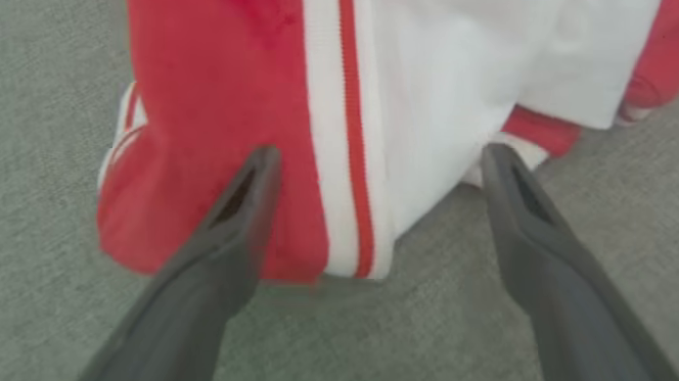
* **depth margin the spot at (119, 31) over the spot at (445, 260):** 4.8 centimetres.
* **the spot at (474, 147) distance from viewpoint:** 11.2 centimetres.
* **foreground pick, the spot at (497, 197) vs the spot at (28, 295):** The spot at (497, 197).
